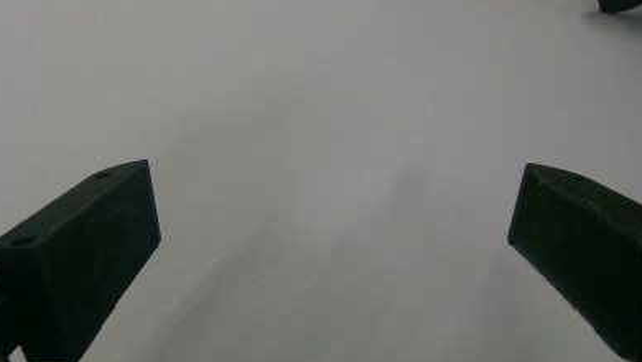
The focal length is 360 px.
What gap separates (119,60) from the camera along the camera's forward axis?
181mm

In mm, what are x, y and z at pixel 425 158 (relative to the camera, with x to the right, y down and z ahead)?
(46, -10, 158)

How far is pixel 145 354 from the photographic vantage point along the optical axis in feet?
0.379

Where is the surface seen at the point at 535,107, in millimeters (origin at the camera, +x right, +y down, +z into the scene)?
(102, -35, 172)

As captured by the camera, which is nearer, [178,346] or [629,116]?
[178,346]

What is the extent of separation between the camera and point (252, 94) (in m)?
0.173

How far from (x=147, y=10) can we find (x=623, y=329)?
9.45 inches

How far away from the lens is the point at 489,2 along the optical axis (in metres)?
0.210

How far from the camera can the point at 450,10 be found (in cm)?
20.6

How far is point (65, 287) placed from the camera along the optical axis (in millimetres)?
60

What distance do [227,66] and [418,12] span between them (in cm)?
11.2

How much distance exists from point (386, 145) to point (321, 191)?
37mm

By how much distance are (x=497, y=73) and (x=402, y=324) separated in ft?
0.442

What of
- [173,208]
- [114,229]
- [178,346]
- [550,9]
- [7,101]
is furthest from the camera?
[550,9]

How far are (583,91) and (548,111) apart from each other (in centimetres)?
2.4

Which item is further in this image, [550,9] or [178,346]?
[550,9]

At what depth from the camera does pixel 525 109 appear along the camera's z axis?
0.564 ft

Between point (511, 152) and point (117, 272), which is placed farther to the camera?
point (511, 152)

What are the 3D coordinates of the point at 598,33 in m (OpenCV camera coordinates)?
(0.152, -0.081, 0.199)

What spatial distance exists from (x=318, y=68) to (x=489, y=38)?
0.095 m

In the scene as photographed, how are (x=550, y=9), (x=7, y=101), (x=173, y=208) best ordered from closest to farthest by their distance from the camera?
1. (x=173, y=208)
2. (x=7, y=101)
3. (x=550, y=9)

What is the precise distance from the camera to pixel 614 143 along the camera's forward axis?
0.164 m

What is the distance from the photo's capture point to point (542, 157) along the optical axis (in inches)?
6.27
